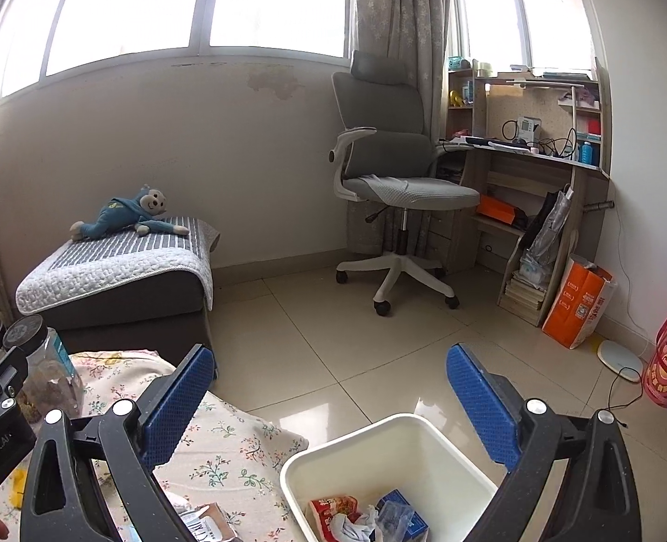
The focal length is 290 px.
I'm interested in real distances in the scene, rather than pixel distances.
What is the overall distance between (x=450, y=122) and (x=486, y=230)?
72.5cm

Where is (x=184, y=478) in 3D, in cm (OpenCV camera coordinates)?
(-18.1, 25.5, 24.7)

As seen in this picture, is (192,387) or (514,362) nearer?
(192,387)

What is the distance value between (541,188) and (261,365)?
1.429 meters

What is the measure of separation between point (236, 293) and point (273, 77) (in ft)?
3.208

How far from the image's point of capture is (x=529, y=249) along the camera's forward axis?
101.3cm

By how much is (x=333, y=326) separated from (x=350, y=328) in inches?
2.33

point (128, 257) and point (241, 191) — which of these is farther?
point (241, 191)

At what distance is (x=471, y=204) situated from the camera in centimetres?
103.1

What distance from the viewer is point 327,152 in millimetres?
1291

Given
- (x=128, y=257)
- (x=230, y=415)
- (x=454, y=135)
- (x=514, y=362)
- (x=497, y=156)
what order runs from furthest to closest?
1. (x=454, y=135)
2. (x=497, y=156)
3. (x=514, y=362)
4. (x=128, y=257)
5. (x=230, y=415)

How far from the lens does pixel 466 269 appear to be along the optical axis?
5.049ft

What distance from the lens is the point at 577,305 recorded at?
2.610 ft

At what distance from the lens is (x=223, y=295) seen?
3.893 ft

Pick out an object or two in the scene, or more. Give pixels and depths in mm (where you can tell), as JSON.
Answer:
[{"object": "red wrapper", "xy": [332, 513], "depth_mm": 348}, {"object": "white bin", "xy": [434, 448], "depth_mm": 331}, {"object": "blue box", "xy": [417, 522]}]

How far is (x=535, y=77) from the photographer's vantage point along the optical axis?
946 millimetres

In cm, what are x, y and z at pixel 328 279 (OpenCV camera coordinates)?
(-2.2, 4.0, 137.2)

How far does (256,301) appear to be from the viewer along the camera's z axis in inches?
45.69
